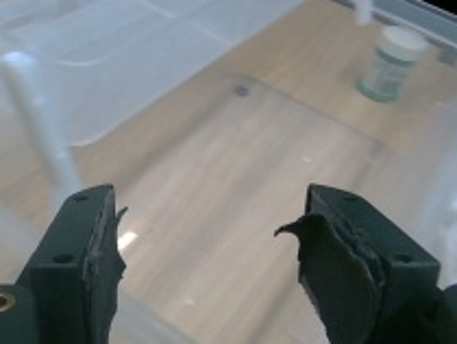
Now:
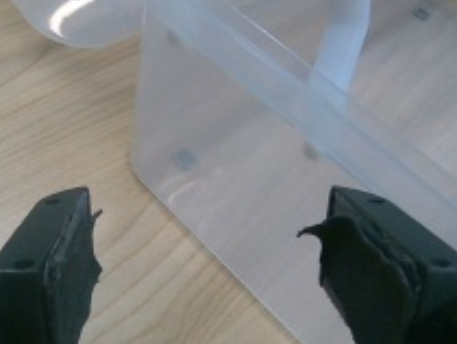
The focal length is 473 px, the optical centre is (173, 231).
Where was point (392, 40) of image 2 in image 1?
[217, 120]
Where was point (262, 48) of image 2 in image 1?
[3, 214]
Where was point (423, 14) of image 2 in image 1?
[243, 91]
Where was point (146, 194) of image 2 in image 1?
out of view
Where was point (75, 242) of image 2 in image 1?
on the gripper
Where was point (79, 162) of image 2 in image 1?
out of view
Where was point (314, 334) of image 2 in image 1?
out of view
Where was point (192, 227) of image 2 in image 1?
out of view
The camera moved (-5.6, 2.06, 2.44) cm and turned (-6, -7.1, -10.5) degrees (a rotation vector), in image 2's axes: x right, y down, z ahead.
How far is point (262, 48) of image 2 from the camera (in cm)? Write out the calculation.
Match in image 1: (3, 214)
Lens distortion: small
Without the rotation = (3, 214) rotated by (6, 7.1, 10.5) degrees = (75, 141)
Parallax in x = 75 - 262 = -187 px
Pixels from centre = 75 - 173 = -98 px
Depth = (focal length · move right - pixels from centre · move ahead) / parallax = (473 · (-5.6) - (-98) · 2.44) / (-187) = (-2648.8 - (-239.12)) / (-187) = -2409.68 / (-187) = 12.9 cm
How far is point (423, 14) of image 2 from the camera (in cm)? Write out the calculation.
Match in image 1: (243, 91)
Lens distortion: small
Without the rotation = (243, 91) rotated by (6, 7.1, 10.5) degrees = (339, 52)
Parallax in x = 339 - 423 = -84 px
Pixels from centre = 339 - 173 = 166 px
Depth = (focal length · move right - pixels from centre · move ahead) / parallax = (473 · (-5.6) - 166 · 2.44) / (-84) = (-2648.8 - 405.04) / (-84) = -3053.84 / (-84) = 36.4 cm
